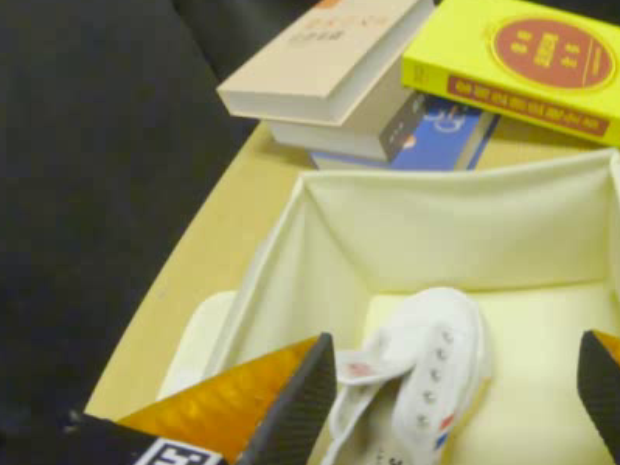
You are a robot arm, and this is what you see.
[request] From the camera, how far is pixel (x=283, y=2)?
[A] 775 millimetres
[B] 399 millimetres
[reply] [A]
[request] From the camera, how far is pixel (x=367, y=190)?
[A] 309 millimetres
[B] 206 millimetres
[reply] [A]
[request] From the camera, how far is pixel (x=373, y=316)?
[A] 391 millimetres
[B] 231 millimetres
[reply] [A]
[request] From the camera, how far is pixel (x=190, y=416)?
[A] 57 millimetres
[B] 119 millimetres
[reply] [B]
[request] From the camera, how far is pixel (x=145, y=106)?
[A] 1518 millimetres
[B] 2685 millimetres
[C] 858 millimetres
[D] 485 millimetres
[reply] [C]
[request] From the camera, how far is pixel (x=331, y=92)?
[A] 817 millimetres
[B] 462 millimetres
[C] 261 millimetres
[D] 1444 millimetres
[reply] [B]
